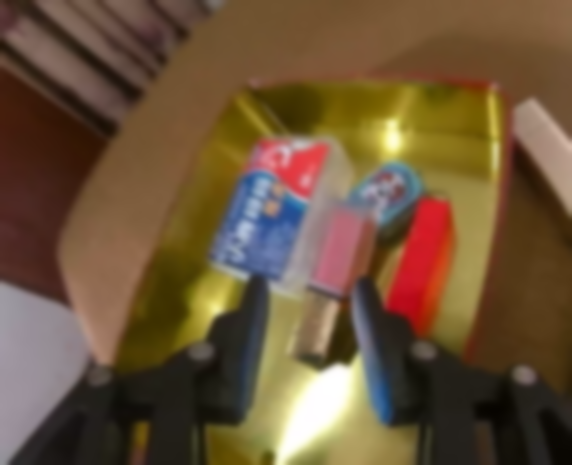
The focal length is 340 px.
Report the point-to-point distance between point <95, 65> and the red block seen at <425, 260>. 34.7in.
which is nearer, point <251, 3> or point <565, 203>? Point <565, 203>.
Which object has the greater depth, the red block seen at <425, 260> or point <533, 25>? Point <533, 25>.
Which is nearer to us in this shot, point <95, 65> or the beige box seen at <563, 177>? The beige box seen at <563, 177>.
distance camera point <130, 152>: 17.5in.
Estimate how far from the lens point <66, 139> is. 30.2in.
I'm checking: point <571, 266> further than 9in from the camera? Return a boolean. False
